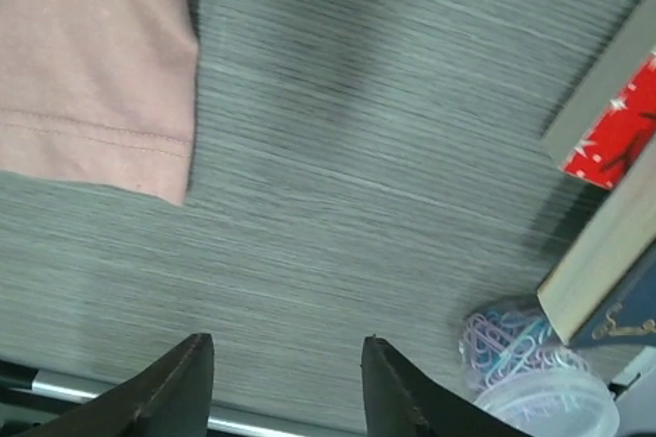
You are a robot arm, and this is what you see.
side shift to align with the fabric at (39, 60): 82 mm to the left
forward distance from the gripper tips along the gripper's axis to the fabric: 88 mm
